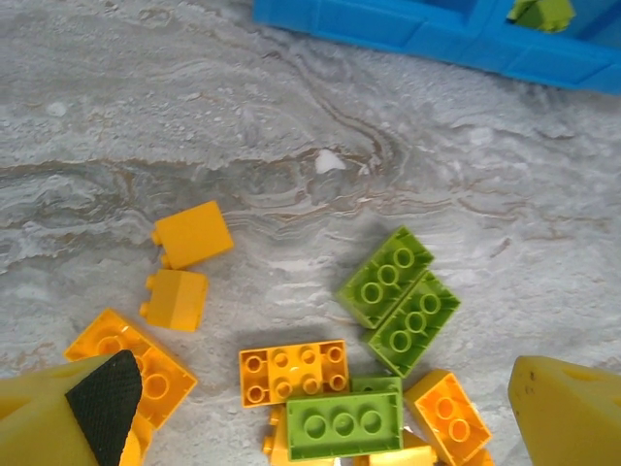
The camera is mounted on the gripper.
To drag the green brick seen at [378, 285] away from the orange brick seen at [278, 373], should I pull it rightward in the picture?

Yes

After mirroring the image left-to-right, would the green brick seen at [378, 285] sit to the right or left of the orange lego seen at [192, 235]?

Left

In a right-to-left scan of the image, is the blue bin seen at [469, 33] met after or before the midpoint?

Before

